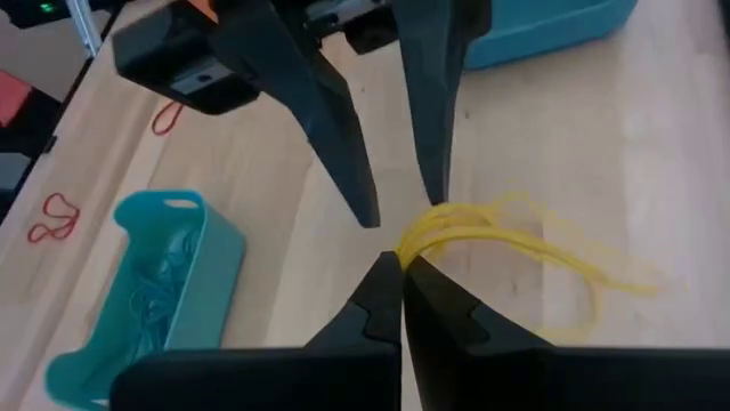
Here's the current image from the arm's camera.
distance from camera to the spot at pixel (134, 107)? 46.2 centimeters
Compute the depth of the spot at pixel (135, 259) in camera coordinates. 32.2 centimeters
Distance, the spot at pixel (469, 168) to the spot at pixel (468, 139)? 2.6 centimeters
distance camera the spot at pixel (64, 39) 197.5 centimeters
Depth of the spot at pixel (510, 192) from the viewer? 26.0 centimeters
